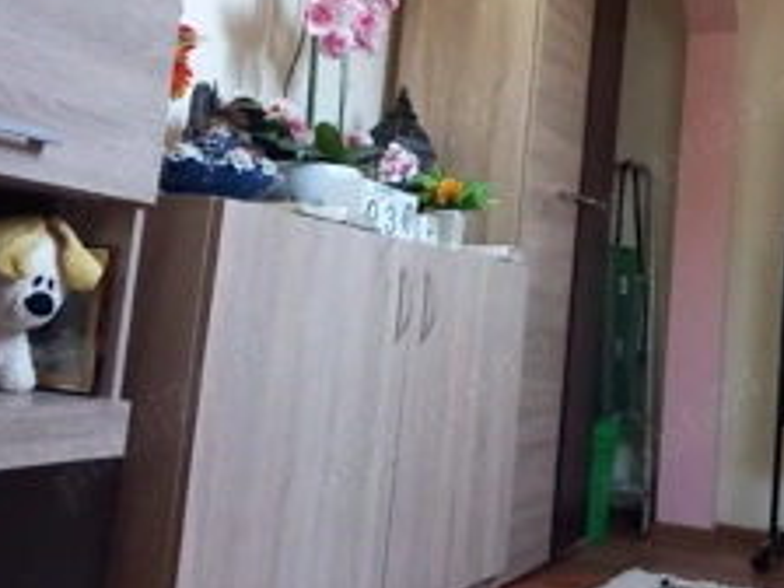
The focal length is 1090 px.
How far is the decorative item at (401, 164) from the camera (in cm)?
230.9
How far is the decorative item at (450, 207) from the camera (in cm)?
238.0
